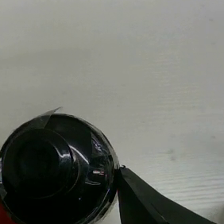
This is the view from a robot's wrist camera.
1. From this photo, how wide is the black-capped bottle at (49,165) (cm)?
The black-capped bottle at (49,165): about 5.6 centimetres.
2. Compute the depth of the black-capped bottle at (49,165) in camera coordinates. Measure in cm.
Approximately 12.2 centimetres.
